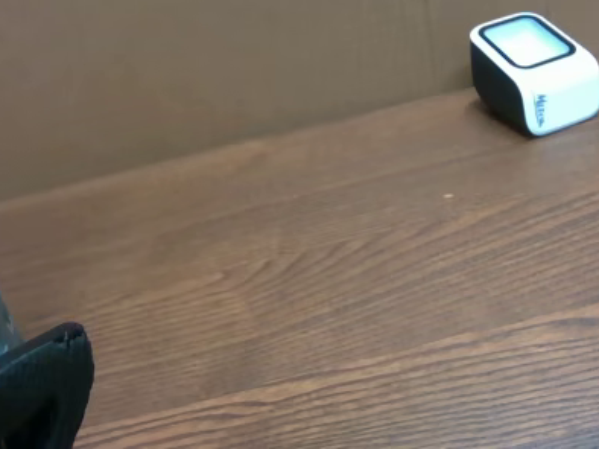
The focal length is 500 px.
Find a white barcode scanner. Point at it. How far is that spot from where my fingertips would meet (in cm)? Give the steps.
Where the fingertips would meet: pixel (340, 351), depth ≈ 9.5 cm
White barcode scanner: pixel (535, 73), depth ≈ 46.8 cm
Ahead = object depth − fingertip depth = 46.8 − 9.5 = 37.3 cm
Right of the fingertips ≈ 18.2 cm
Down from the fingertips ≈ -13.1 cm
Straight-line distance = √(ahead² + right² + down²) = √(37.3² + 18.2² + (-13.1)²) = 43.5 cm
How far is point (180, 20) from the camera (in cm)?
56.7
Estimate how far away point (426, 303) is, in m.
0.330
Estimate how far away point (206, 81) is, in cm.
60.2
